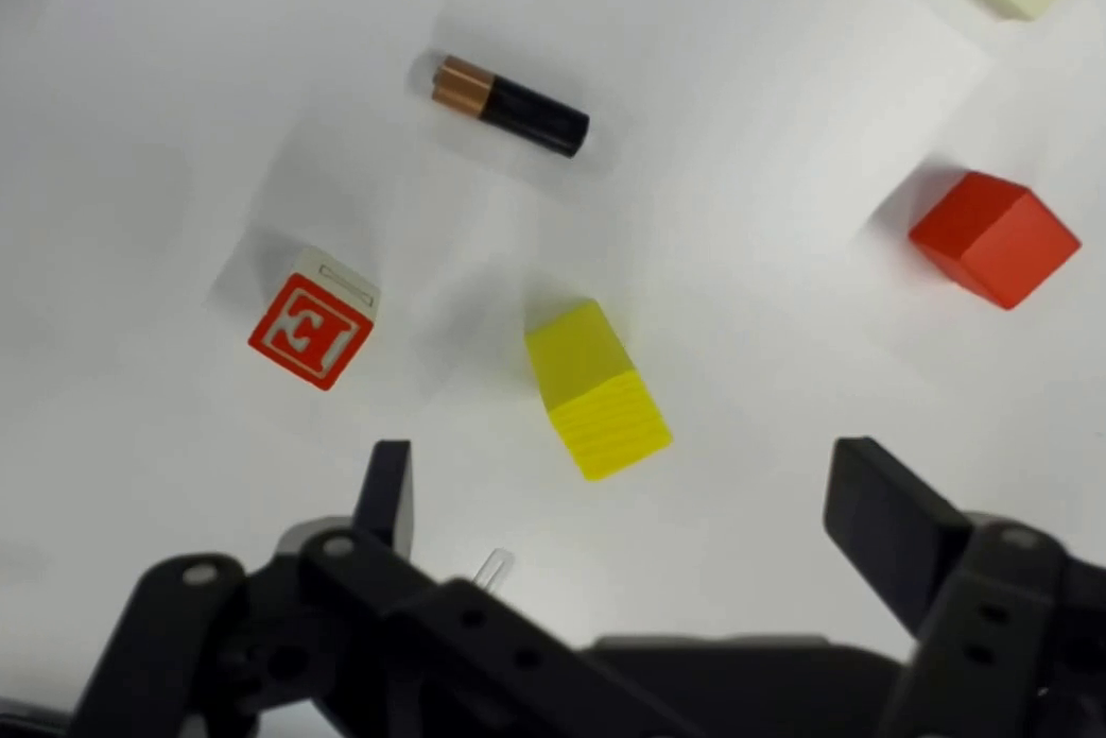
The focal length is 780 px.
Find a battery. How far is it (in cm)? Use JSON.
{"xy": [518, 106], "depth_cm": 22.6}
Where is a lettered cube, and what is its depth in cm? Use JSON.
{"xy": [312, 329], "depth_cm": 23.2}
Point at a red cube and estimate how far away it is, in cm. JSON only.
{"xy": [998, 240], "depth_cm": 23.5}
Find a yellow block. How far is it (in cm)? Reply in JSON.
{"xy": [601, 398], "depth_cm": 21.2}
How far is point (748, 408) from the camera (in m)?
0.29
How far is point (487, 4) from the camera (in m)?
0.23
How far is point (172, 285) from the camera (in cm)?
25.6
